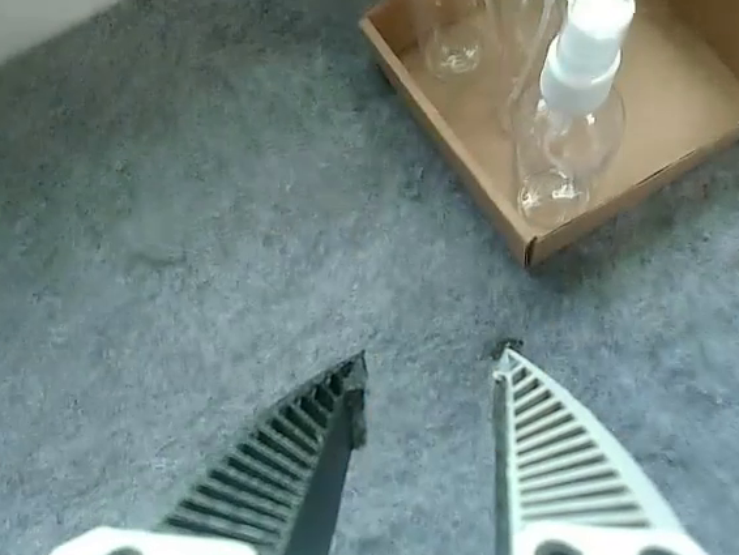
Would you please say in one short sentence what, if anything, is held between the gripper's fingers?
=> The gripper isn't holding anything between its fingers.
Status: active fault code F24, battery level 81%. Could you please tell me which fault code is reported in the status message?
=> Fault code F24
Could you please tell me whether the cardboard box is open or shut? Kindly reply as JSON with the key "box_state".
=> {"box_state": "open"}
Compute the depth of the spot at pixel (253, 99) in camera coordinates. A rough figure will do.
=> approximately 14 inches
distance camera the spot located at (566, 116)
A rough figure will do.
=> approximately 8 inches
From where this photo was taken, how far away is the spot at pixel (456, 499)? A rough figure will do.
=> approximately 11 inches
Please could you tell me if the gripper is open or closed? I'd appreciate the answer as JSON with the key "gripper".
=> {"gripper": "open"}
